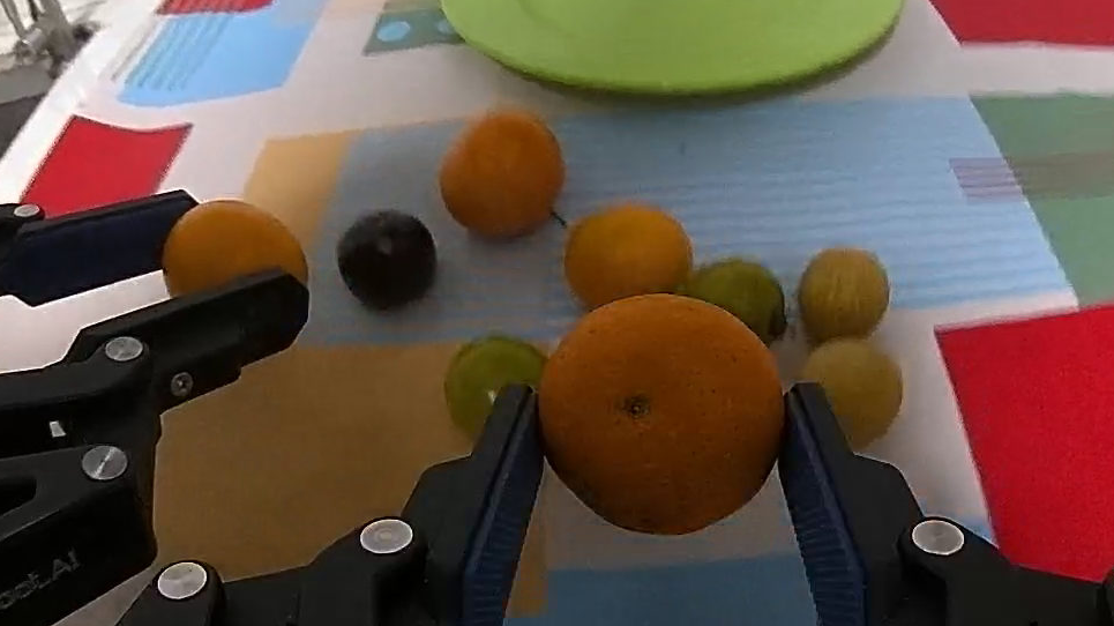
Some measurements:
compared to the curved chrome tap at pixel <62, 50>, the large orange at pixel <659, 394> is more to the right in this shot.
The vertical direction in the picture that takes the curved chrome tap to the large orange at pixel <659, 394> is down.
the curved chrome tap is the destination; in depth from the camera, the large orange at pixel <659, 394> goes farther
